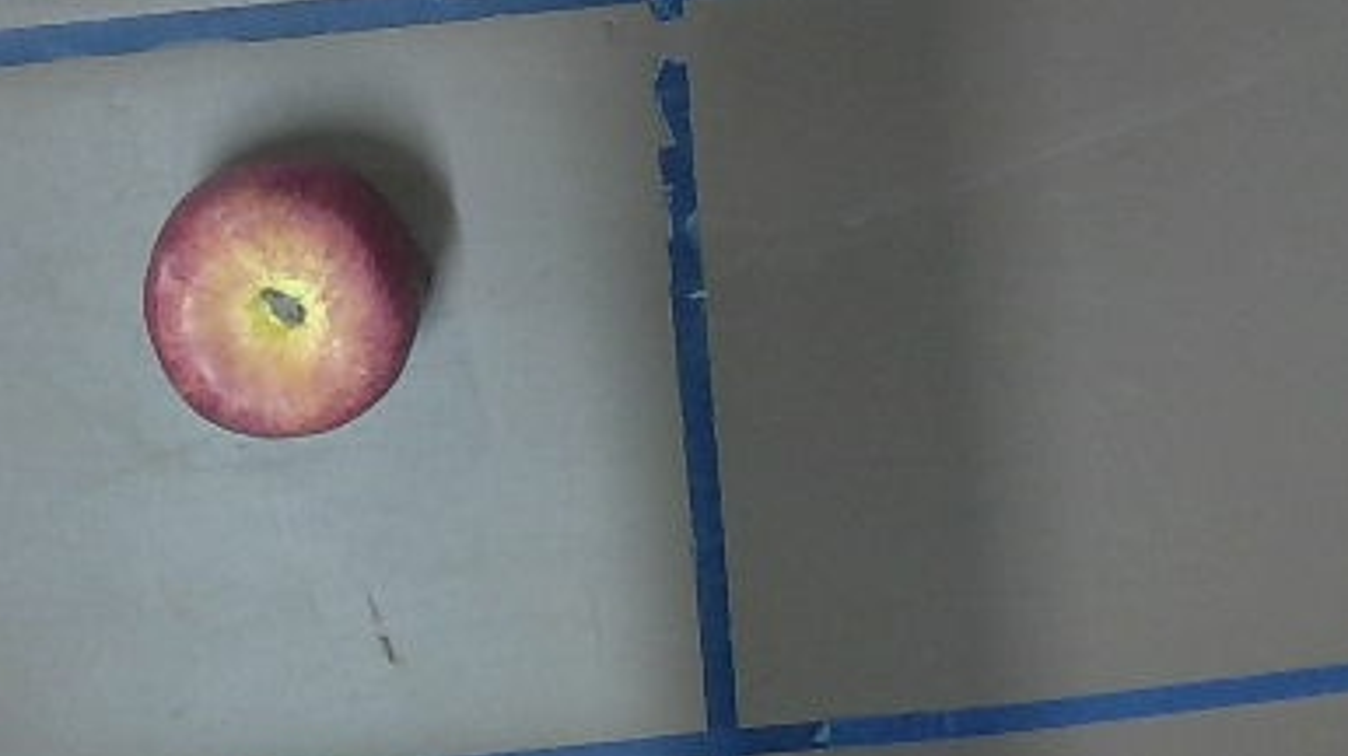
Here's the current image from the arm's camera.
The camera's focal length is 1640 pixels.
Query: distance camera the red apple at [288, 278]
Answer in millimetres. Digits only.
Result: 429
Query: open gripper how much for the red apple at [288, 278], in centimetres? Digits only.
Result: 7.3
